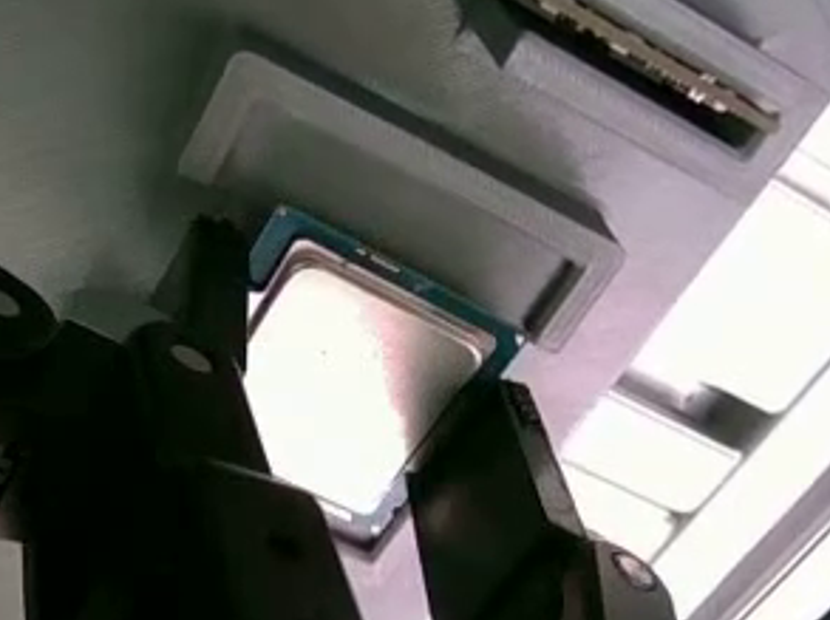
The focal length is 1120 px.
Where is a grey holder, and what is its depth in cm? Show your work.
Location: (298, 140)
Edges: (209, 103), (601, 290)
Size in pixels = √((601 - 209)² + (290 - 103)²) = 434 px
Real size ≈ 5.8 cm
Distance = focal length × real size / size in pixels = 1120 × 5.8 / 434 = 15.0 cm
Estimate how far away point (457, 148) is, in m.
0.146
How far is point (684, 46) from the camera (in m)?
0.121
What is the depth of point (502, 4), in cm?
12.9
